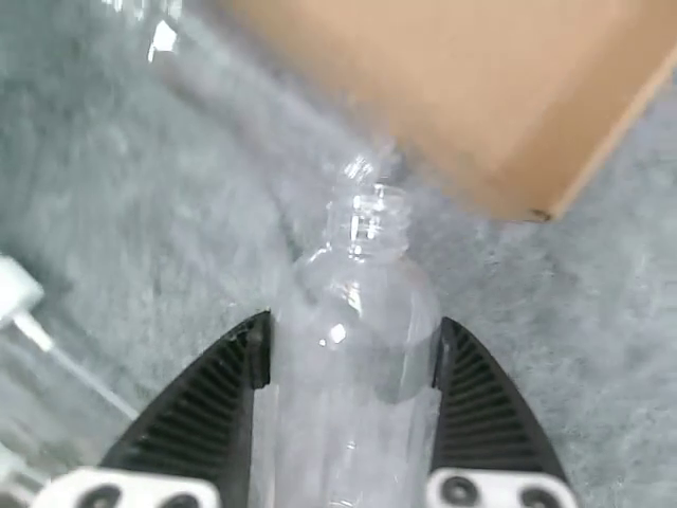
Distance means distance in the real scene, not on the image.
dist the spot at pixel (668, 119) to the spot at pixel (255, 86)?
18.4 cm
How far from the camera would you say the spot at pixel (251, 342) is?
12.2 cm
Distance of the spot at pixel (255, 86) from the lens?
19.7 cm
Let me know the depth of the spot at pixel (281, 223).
20.6 cm
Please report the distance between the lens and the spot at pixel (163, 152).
19.5 cm
